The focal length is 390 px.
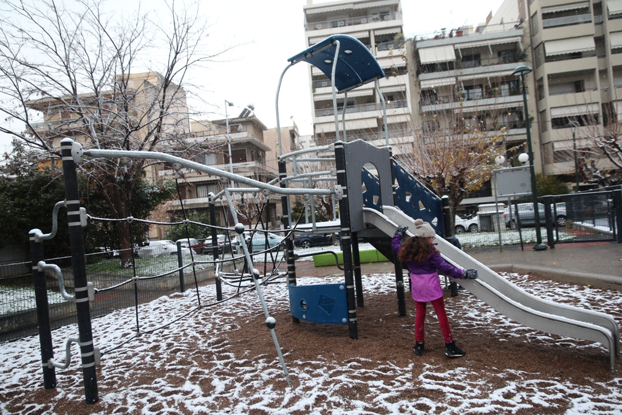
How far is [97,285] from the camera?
7.29 metres

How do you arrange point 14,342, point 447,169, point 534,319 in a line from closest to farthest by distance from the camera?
point 534,319 → point 14,342 → point 447,169

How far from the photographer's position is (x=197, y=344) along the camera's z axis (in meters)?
5.14

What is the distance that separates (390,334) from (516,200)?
40.9 feet

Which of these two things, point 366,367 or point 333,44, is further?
point 333,44

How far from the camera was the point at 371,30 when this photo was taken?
34.6m

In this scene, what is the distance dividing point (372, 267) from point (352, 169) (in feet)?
24.0

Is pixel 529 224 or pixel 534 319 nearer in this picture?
pixel 534 319

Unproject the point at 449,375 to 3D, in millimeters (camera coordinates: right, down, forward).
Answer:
(1249, 1520, 3559)

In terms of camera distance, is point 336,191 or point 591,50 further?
point 591,50

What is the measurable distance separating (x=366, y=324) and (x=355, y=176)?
207cm

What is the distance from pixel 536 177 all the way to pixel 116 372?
30.7 m

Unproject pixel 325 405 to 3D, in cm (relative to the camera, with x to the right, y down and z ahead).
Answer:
(12, 160, 317)

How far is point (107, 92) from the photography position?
12250 millimetres

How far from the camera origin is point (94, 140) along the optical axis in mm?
10383

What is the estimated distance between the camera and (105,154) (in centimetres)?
340

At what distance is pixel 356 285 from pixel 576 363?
306cm

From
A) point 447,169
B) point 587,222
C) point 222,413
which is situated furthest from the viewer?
point 447,169

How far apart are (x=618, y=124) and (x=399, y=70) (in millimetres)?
18790

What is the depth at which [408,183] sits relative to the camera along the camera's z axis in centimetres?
593

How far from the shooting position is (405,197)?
5.91m

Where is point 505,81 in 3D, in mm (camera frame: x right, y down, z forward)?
(14653, -9464, 29641)

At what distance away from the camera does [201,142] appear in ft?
40.0
